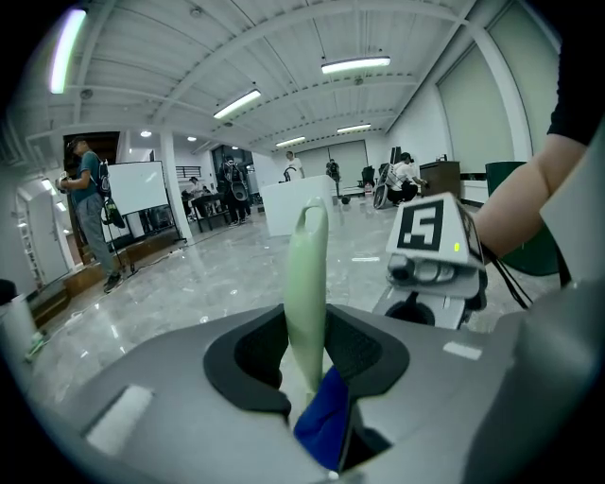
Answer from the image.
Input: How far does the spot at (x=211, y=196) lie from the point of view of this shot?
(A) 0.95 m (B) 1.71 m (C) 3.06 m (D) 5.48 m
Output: C
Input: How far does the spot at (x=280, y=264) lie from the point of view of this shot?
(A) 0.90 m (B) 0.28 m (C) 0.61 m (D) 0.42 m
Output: A
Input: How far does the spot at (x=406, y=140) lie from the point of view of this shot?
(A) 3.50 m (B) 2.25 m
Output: A
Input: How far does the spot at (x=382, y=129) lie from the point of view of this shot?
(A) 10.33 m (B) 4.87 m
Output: B
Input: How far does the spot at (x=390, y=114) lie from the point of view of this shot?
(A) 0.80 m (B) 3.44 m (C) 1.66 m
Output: B
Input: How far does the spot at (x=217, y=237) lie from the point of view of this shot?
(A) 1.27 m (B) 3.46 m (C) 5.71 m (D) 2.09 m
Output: D
